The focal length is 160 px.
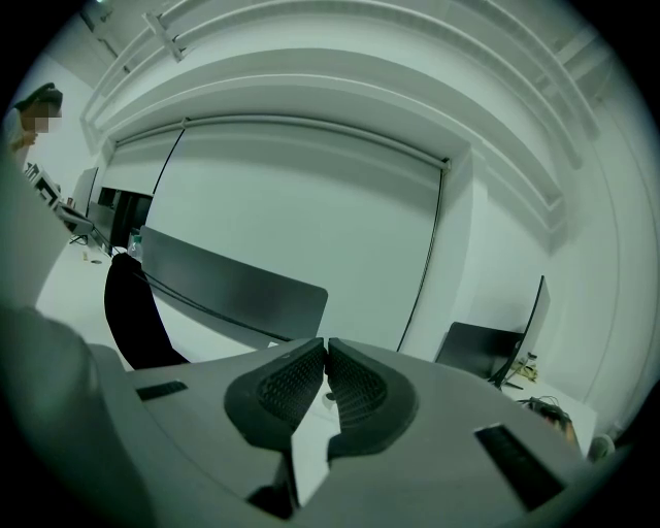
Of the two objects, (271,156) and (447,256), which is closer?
(447,256)

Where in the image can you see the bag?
(134, 315)

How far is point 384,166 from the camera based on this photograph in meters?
0.67

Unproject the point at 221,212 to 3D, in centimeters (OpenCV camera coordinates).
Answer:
(-54.2, -25.2, 66.9)

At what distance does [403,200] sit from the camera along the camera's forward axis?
675mm

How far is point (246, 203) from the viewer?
26.35 inches

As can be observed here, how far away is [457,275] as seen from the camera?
0.49 meters

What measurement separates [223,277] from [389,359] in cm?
47.2

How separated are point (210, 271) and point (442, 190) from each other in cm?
106.9

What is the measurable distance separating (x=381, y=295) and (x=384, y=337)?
21.0 centimetres

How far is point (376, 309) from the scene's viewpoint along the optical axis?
0.68 meters

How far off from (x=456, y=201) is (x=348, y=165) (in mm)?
533

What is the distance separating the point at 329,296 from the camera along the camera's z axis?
0.67 m

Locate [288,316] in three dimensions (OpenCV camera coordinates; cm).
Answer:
(-11.3, 14.4, 40.6)

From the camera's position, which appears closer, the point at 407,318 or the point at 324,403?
the point at 324,403

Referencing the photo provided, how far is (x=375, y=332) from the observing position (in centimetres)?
67.9

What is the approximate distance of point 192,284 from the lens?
0.40m
